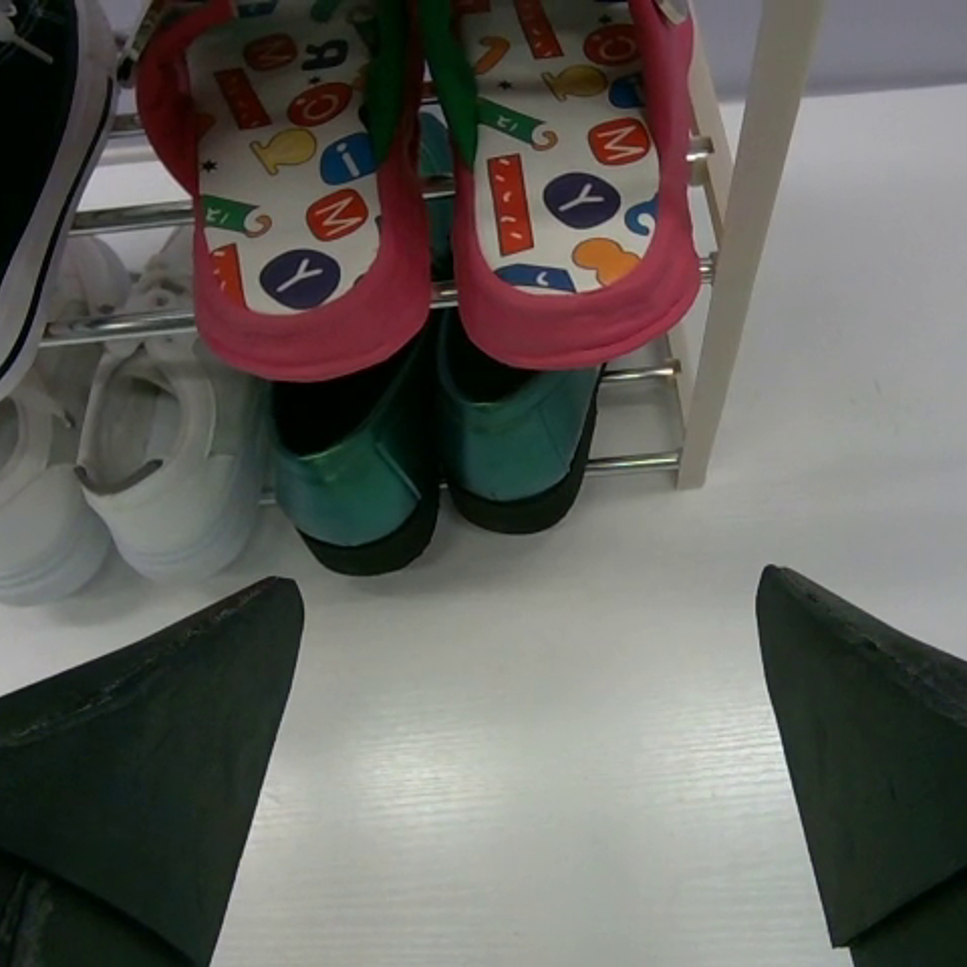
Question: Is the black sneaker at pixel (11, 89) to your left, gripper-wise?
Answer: yes

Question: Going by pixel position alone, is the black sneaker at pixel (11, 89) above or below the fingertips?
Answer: above

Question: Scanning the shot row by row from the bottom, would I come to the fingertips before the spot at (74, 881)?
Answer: no

